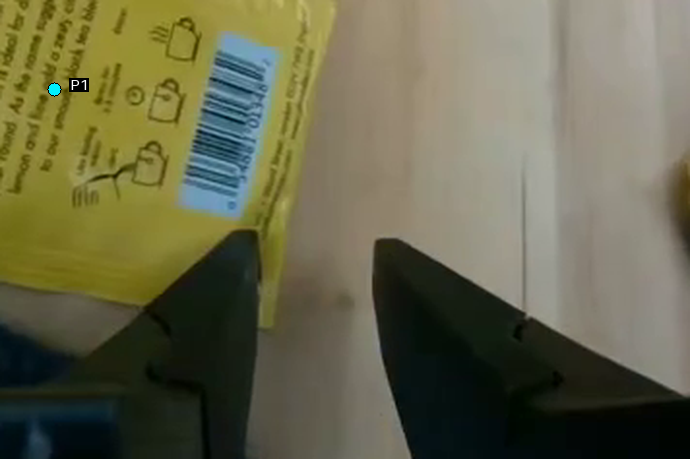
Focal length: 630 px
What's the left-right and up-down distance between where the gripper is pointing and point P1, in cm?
Left: 4.1 cm and up: 3.2 cm
